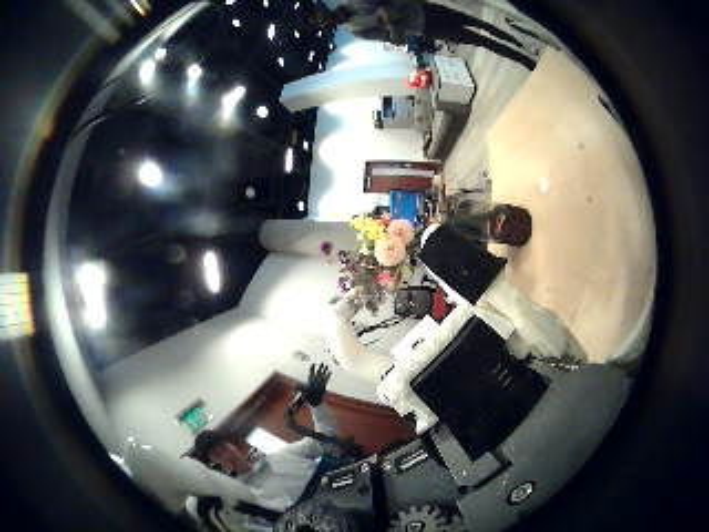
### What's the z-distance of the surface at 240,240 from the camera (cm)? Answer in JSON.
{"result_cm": 283}

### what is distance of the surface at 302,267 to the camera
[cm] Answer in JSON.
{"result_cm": 296}

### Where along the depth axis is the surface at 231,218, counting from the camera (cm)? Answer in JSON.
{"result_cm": 257}

